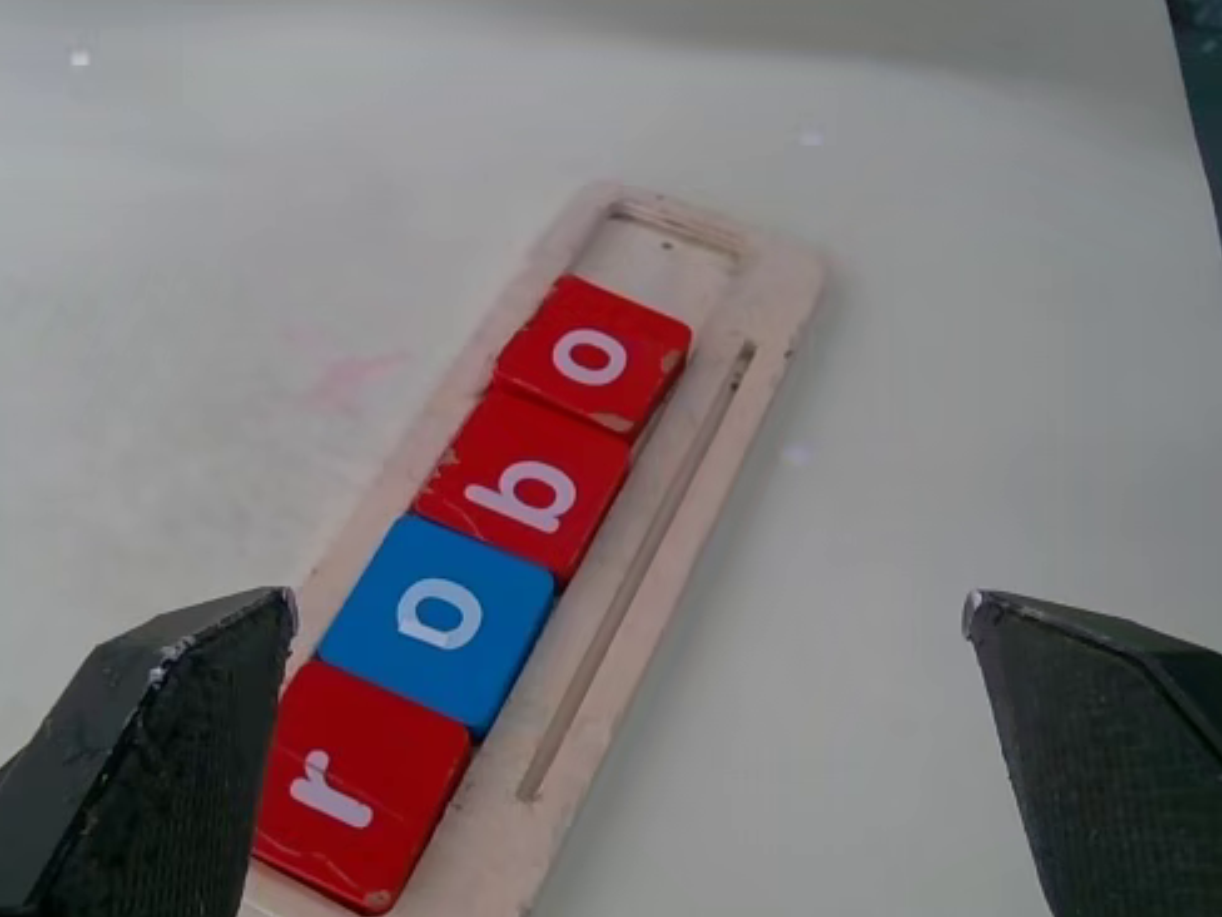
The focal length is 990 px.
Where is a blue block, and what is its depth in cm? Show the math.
Pixel: (439, 622)
Edges: (359, 579), (524, 658)
Span in pixels = √((524 - 359)² + (658 - 579)²) = 183 px
Actual span ≈ 3.2 cm
Distance from the camera = focal length × actual span / span in pixels = 990 × 3.2 / 183 = 17.3 cm
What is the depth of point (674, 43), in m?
0.259
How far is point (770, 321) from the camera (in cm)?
21.4
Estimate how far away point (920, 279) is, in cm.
22.4
